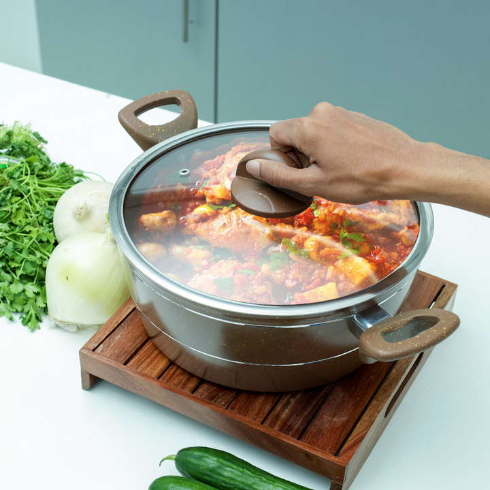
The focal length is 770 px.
Give the depth of the wooden trivet at (262, 416) relative to the camera.
65.7 cm
What's the grasp width for the white onion at (85, 282)?
8.2 cm
Which has more distance from the camera: the white onion at (85, 282) or the aluminium casserole pot at (261, 265)?
the white onion
Does the aluminium casserole pot at (261, 265) fit in 20 cm of space side to side? Answer yes or no.
no
How far is the glass lid at (254, 243) located from the white onion at (85, 282)?
18.8 cm
